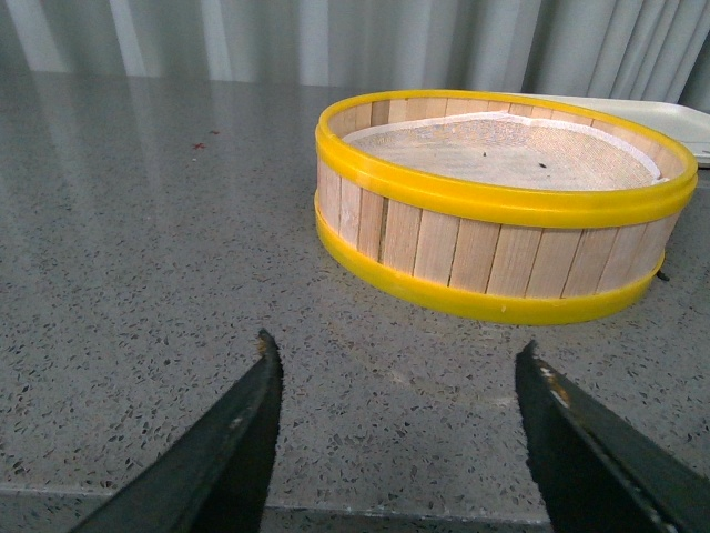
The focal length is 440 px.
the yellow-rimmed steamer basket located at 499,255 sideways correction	right: 6 cm
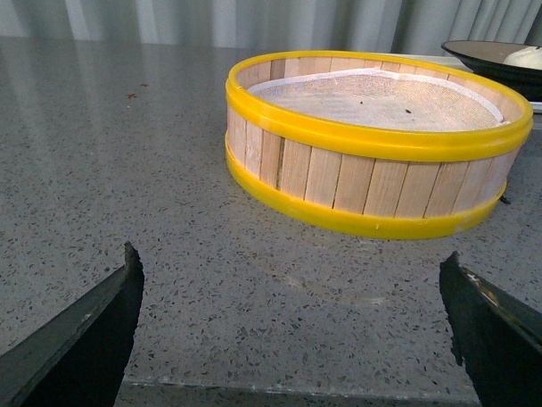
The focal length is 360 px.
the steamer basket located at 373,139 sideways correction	right: 5 cm
